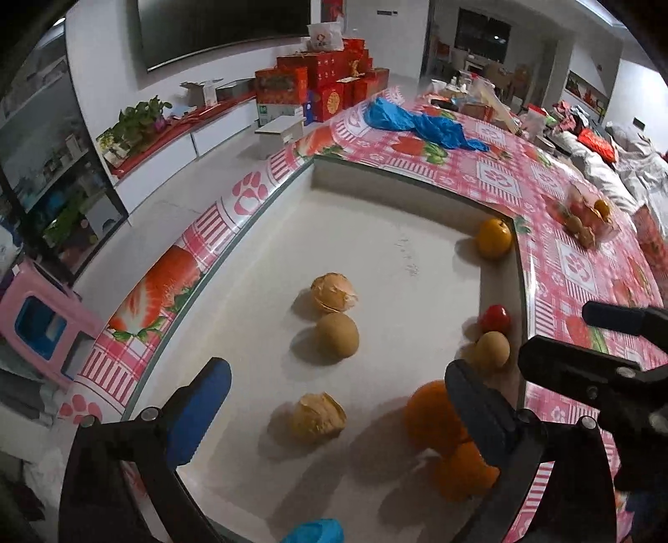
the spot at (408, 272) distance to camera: 19.7 cm.
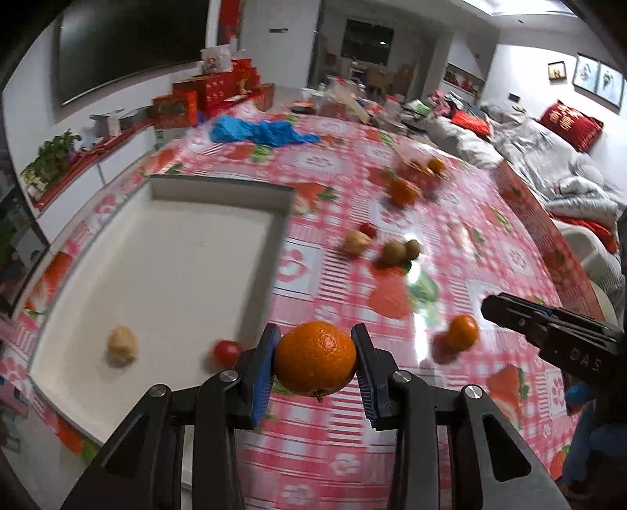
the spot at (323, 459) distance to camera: 12.8 cm.
